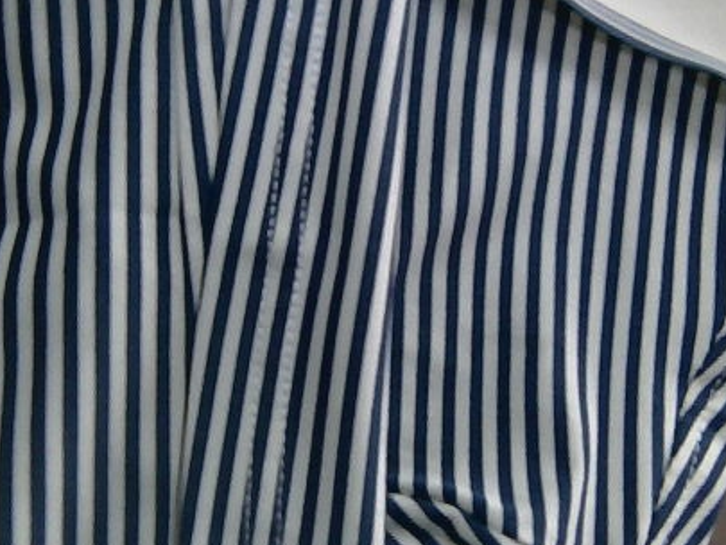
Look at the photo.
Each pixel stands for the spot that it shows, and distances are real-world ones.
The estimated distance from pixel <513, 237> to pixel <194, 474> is 9 centimeters.
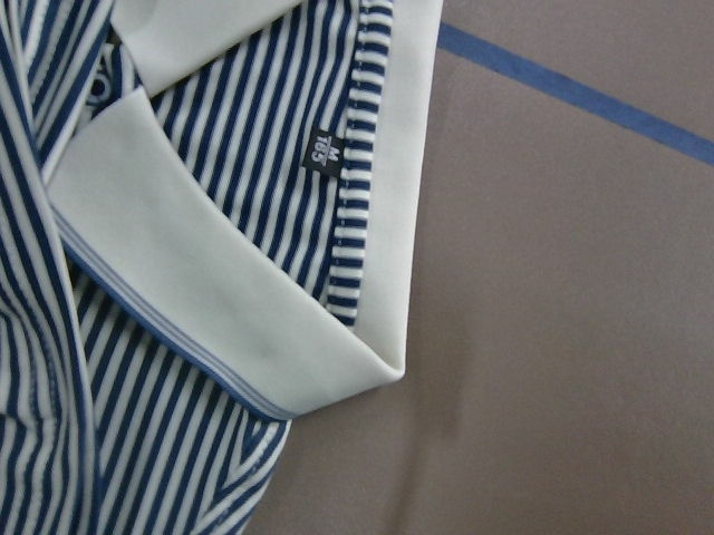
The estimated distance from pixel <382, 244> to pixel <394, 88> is 6 centimeters.
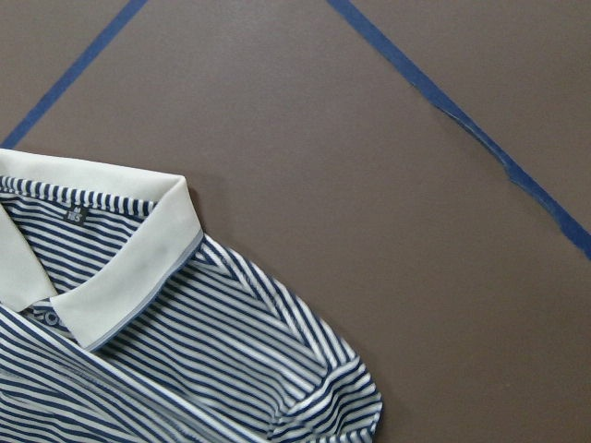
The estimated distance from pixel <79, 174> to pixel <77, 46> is 10 centimeters.
